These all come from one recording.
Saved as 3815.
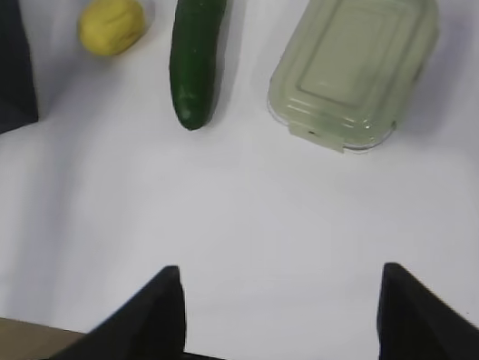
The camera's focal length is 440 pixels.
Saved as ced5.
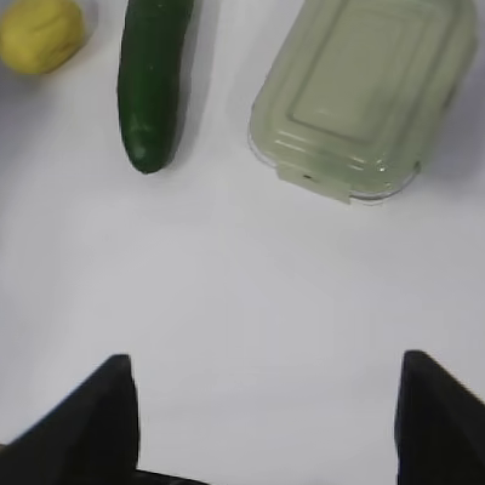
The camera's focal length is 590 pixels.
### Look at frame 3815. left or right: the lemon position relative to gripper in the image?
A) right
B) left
B

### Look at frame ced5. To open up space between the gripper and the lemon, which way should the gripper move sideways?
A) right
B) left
A

